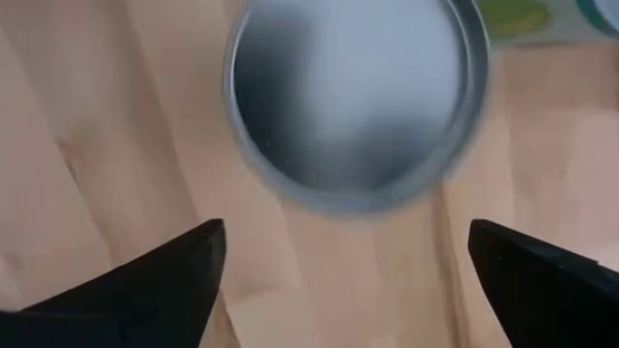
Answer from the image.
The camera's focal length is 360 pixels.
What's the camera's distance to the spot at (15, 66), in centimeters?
roughly 15.7 cm
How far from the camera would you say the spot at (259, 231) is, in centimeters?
roughly 19.5 cm
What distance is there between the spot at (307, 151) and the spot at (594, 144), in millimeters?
roughly 217 mm
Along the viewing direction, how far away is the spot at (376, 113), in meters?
roughly 0.083 m
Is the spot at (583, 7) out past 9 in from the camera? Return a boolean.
false
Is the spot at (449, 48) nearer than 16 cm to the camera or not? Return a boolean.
true
